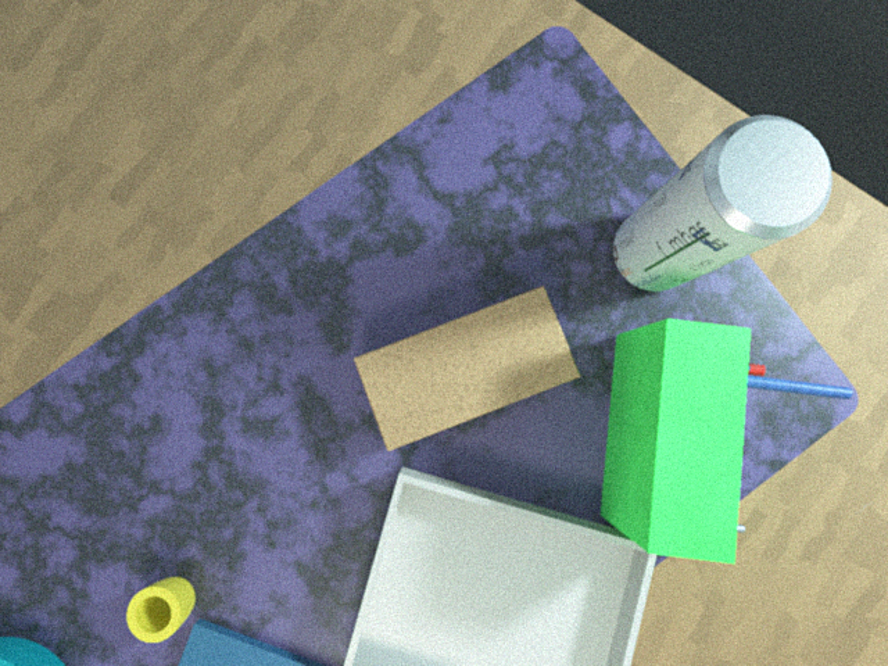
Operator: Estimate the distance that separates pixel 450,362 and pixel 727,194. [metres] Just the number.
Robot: 0.166
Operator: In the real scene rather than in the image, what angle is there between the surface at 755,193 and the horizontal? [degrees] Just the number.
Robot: 0
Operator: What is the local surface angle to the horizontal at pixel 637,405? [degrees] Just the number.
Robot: 90
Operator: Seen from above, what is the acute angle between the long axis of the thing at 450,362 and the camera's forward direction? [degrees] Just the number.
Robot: 68
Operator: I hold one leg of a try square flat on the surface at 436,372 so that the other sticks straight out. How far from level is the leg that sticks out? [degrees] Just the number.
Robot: 90
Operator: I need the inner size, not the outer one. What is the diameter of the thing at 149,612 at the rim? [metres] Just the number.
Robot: 0.020
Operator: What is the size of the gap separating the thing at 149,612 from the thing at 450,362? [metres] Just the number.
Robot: 0.145
